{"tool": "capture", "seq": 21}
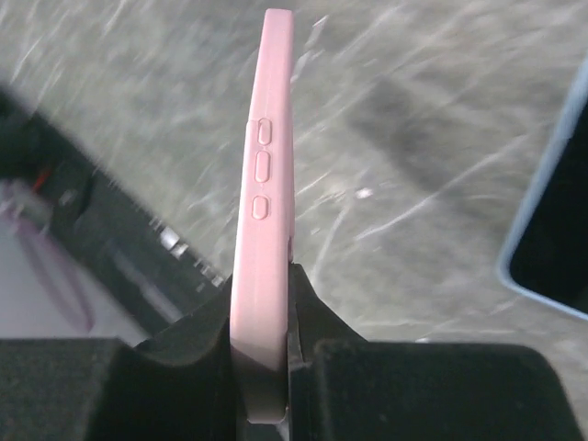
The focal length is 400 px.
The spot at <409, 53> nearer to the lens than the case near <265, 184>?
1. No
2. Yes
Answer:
1.
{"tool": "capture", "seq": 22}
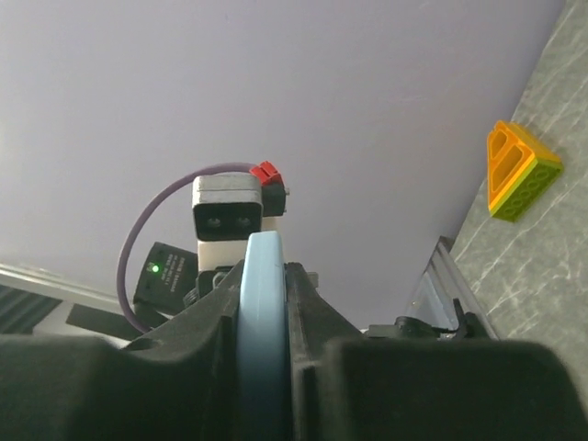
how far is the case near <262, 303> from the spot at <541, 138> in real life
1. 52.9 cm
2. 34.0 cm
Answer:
1.
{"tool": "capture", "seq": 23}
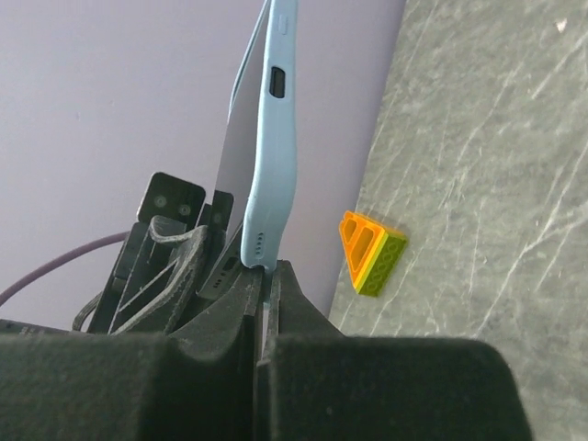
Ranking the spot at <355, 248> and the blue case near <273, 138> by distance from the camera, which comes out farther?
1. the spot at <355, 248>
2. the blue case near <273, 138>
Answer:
1.
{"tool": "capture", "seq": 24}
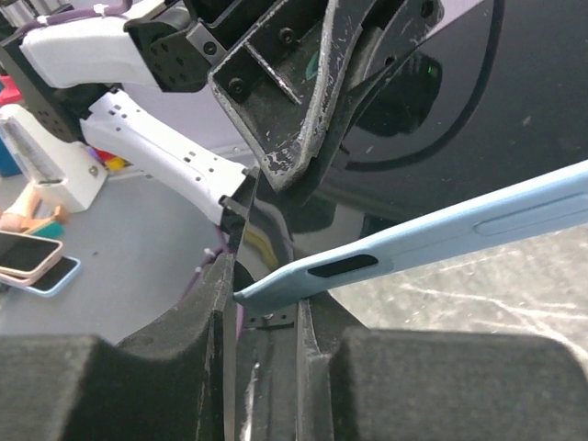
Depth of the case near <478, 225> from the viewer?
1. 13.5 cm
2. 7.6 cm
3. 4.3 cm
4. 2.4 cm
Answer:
2.
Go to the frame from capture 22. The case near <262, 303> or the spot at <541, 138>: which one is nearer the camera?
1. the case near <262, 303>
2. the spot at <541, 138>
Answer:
1.
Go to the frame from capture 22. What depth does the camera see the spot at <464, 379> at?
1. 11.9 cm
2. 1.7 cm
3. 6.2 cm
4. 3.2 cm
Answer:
4.
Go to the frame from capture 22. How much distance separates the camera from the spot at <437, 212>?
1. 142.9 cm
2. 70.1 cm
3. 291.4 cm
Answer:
2.
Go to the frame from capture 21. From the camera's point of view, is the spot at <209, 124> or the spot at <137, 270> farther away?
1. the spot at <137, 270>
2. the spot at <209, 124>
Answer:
1.
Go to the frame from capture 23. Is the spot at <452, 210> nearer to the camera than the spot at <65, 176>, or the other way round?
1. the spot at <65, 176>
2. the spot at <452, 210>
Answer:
2.
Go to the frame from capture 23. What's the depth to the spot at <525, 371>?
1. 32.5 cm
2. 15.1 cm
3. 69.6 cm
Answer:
1.
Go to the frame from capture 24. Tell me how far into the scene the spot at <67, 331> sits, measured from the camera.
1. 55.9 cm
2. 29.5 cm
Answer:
1.
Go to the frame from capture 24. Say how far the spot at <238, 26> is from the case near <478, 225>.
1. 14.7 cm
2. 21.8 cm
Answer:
1.
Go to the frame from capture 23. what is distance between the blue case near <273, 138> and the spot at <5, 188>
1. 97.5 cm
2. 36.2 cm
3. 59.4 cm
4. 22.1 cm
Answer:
3.
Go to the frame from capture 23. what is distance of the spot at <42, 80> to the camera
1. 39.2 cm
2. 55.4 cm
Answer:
2.
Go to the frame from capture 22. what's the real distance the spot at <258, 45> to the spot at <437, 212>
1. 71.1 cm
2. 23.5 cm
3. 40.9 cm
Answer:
3.
